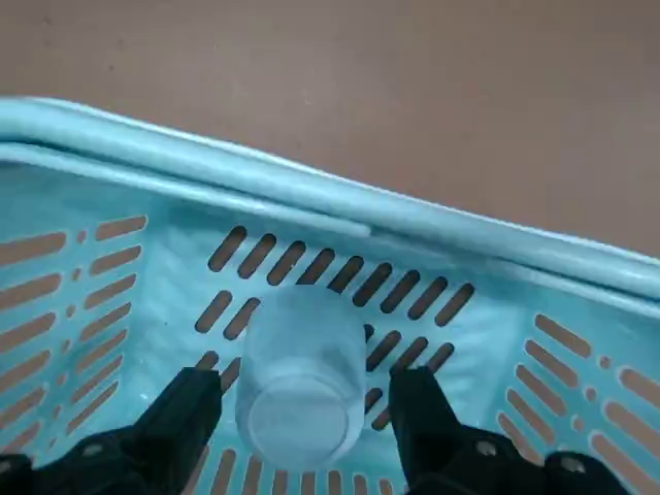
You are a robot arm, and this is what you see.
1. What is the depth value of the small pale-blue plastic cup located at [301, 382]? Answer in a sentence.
The z-distance from the camera to the small pale-blue plastic cup located at [301, 382] is 16.6 cm.
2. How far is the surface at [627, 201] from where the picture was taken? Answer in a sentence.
From the lens, the surface at [627, 201] is about 24.9 cm away.
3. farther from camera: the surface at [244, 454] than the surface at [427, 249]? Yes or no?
yes
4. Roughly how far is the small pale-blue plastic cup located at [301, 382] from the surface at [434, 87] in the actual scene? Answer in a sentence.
The 3D distance between the small pale-blue plastic cup located at [301, 382] and the surface at [434, 87] comes to 17.9 cm.
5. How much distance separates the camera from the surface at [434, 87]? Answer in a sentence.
In this image, the depth of the surface at [434, 87] is roughly 23.1 cm.
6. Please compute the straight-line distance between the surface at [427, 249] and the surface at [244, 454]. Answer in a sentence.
The estimated distance from the surface at [244, 454] to the surface at [427, 249] is 21.2 cm.
